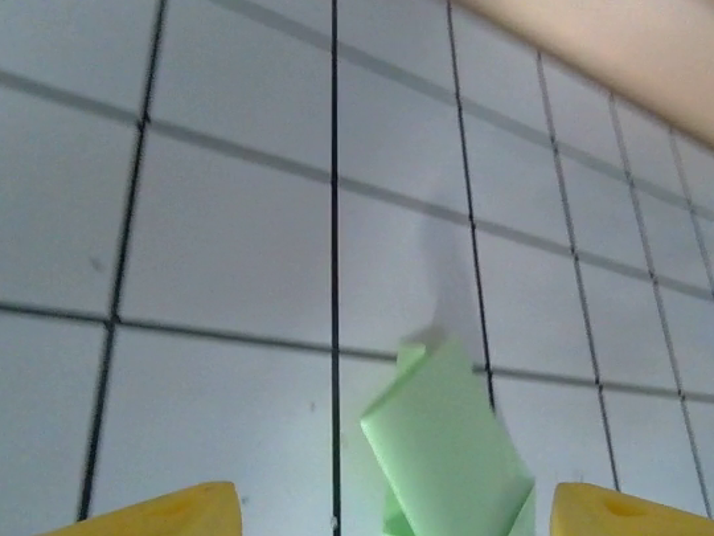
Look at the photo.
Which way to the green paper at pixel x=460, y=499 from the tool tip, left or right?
right
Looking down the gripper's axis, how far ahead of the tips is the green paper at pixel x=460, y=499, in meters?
0.126
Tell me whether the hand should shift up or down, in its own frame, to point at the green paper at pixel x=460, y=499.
down
